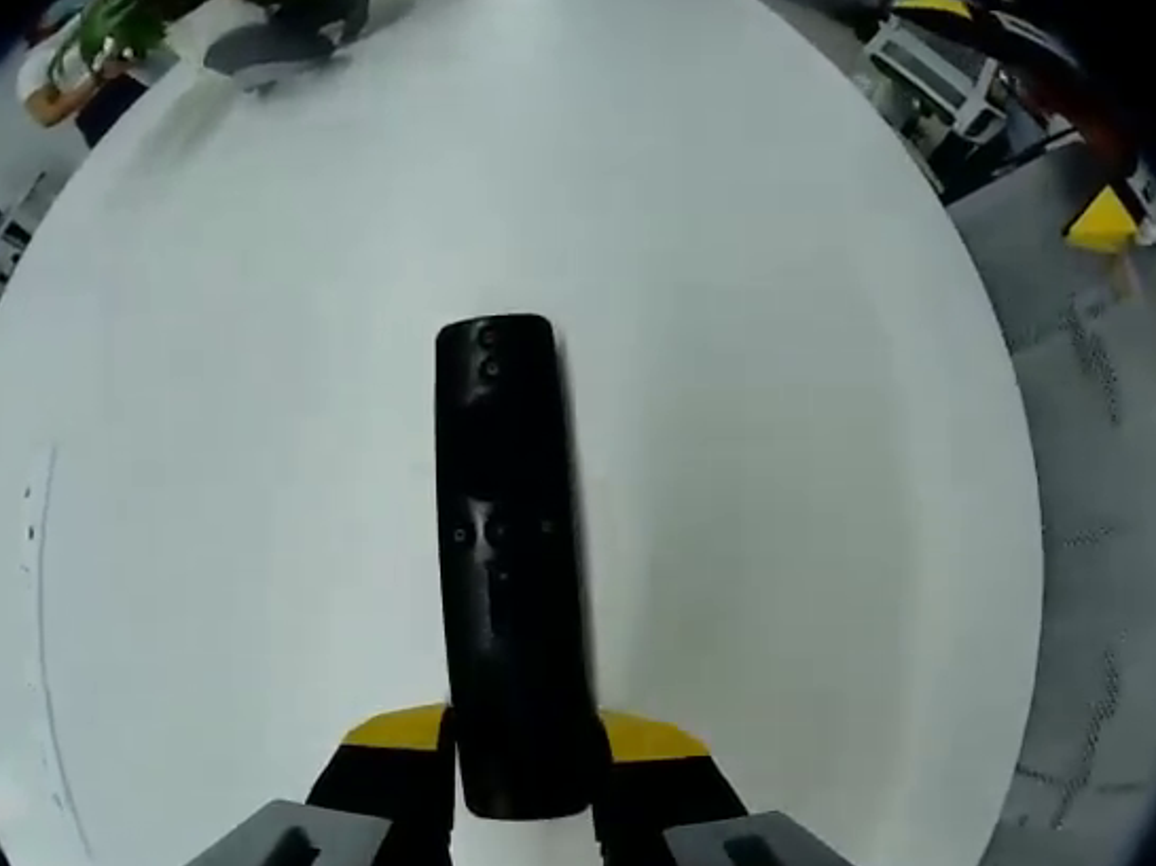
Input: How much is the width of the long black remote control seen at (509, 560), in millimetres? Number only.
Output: 37
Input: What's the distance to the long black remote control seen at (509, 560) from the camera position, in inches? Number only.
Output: 4.4
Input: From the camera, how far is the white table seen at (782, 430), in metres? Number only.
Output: 0.138
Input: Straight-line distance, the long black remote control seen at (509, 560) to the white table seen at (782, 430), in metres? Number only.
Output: 0.104
